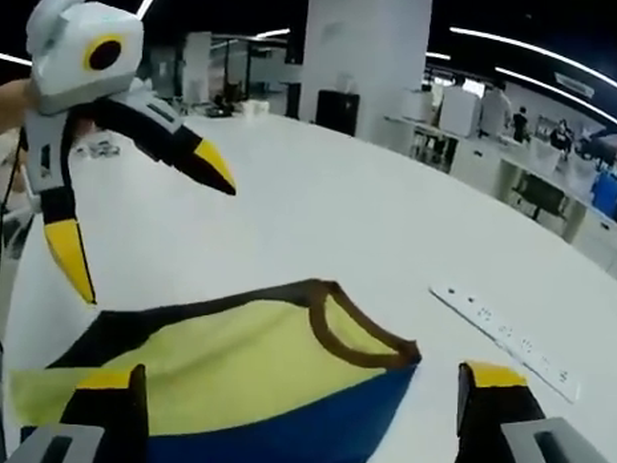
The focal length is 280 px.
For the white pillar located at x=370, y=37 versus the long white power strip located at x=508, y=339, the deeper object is the white pillar.
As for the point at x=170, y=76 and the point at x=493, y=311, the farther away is the point at x=170, y=76.
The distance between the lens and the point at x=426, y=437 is 7.5 inches.
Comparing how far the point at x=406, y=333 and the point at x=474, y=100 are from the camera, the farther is the point at x=474, y=100.
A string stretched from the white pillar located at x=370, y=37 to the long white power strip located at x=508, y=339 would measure 112.6 inches.
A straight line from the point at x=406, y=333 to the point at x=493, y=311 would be 6.4 inches long.
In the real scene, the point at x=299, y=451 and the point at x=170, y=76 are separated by 274.7 inches, point to point.
